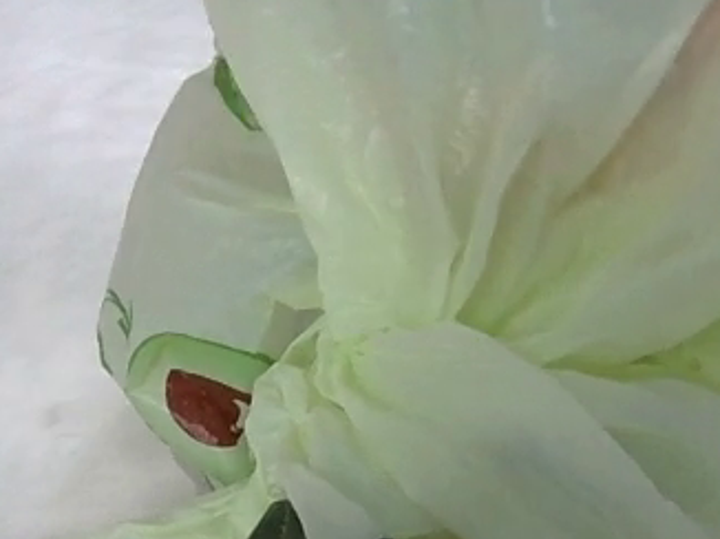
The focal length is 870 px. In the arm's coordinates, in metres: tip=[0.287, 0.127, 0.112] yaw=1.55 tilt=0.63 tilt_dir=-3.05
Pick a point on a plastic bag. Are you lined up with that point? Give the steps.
Plastic bag: pixel (577, 248)
Going straight down, the gripper lands at: (343, 372)
Gap right in the picture ~ 0.046 m
Gap up in the picture ~ 0.044 m
Picture right, in the arm's axes = (cos(yaw), sin(yaw)) = (cos(1.55), sin(1.55)) = (0.021, 1.000)
Picture up, in the arm's axes = (-sin(yaw), cos(yaw)) = (-1.000, 0.021)
Move = gap right * picture right + gap up * picture up = 0.046 * (0.021, 1.000) + 0.044 * (-1.000, 0.021) = (-0.043, 0.047) m
Target = tip + move = (0.287, 0.127) + (-0.043, 0.047) = (0.244, 0.174) m
Length of the move = sqrt((-0.043)**2 + 0.047**2) = 0.064 m
Lined up (within 0.02 m)? 0.064 >= 0.02, so no
